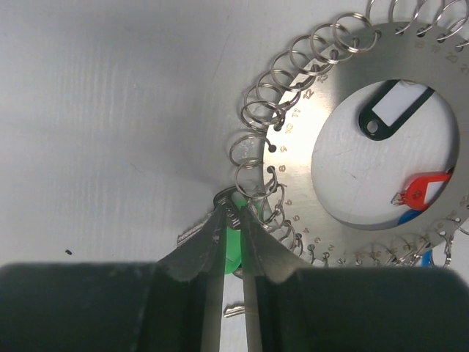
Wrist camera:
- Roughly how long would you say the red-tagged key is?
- 0.030 m
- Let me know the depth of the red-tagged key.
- 0.176 m
